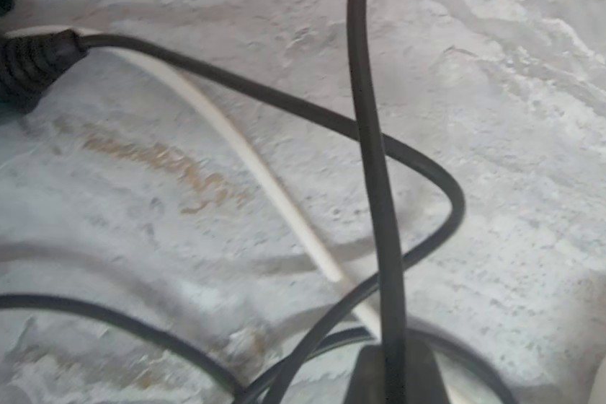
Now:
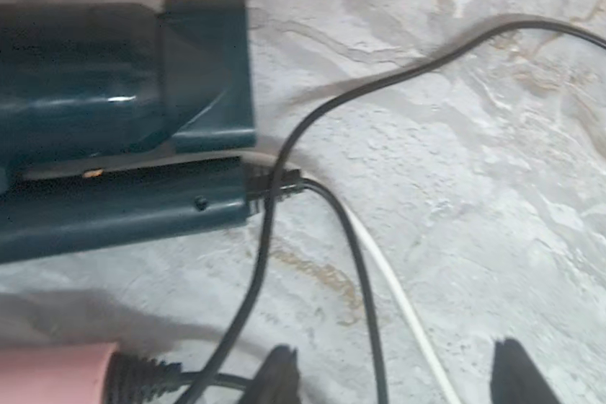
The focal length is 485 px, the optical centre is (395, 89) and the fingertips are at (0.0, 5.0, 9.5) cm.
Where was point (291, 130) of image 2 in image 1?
out of view
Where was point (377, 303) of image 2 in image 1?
[230, 178]
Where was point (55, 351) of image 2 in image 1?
out of view
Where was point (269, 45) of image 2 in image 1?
out of view
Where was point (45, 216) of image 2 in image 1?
out of view
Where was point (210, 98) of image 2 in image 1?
out of view
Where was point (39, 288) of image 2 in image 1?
out of view
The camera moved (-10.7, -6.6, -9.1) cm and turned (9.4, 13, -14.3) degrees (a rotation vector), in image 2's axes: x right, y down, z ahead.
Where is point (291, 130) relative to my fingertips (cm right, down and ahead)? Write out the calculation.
In image 1: out of view, so can't triangulate
Depth by eye ≈ 26.8 cm
Right of the camera = (x − centre x) × depth ÷ focal length = (291 − 395) × 26.8 ÷ 485 = -5.7 cm
Down from the camera = (y − centre y) × depth ÷ focal length = (130 − 89) × 26.8 ÷ 485 = 2.3 cm
From the fingertips = (right, down, depth) − fingertips = (-5.7, 2.3, 26.8) − (0.0, 5.0, 9.5) = (-5.7, -2.7, 17.3) cm
If I closed now, would that point be between the fingertips? no
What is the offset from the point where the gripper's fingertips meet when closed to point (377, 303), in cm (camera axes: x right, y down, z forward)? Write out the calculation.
In image 1: (230, 178)
Lens distortion: small
With the camera's turn undone = (230, 178) rotated by (-9.4, -13, 14.3) degrees = (54, 212)
Shift in x = 54 − 377 = -323 px
Pixels from centre = 54 − 395 = -341 px
Depth = (focal length × move right − pixels from centre × move ahead) ÷ shift = (485 × (-10.7) − (-341) × (-9.1)) ÷ (-323) = (-5189.5 − 3103.1) ÷ (-323) = -8292.6 ÷ (-323) = 25.7 cm
Right of the camera ≈ -0.9 cm
Down from the camera ≈ 10.6 cm
From the fingertips = (right, down, depth) − fingertips = (-0.9, 10.6, 25.7) − (0.0, 5.0, 9.5) = (-0.9, 5.6, 16.2) cm
If I closed now, would that point be between the fingertips? no
